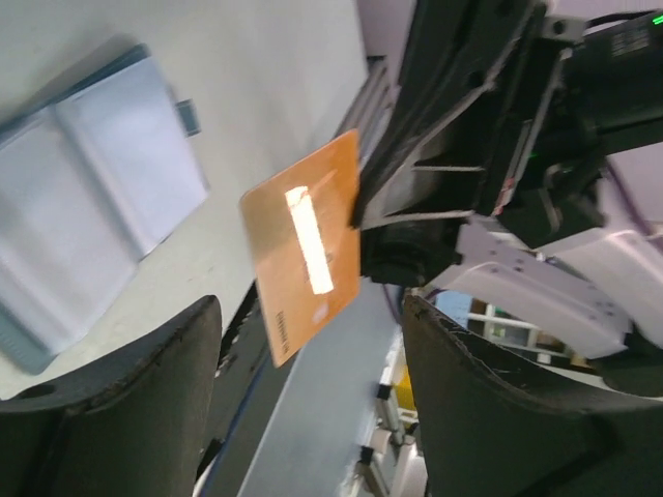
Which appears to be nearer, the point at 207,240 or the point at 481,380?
the point at 481,380

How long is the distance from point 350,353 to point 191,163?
46.8cm

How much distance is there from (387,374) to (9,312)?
2.608 ft

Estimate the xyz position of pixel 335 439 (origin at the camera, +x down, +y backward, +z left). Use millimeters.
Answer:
(282, -654, -5)

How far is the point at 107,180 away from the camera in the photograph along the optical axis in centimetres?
22.8

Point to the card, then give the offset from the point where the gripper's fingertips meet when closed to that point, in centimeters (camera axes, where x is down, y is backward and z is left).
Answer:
(304, 250), offset (-1.8, -1.1, 0.3)

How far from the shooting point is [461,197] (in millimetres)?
224

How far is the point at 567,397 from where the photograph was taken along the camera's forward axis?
65 mm

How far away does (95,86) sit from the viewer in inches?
8.44

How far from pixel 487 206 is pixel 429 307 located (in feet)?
0.386

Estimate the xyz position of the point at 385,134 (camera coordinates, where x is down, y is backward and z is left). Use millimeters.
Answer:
(-49, -190, -23)

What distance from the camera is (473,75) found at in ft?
0.633

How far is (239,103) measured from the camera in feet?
1.136

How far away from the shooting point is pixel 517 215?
31.3 centimetres

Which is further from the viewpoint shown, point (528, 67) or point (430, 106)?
point (528, 67)

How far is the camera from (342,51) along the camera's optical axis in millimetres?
518

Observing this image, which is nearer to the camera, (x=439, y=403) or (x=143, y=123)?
(x=439, y=403)

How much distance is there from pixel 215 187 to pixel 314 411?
350 mm
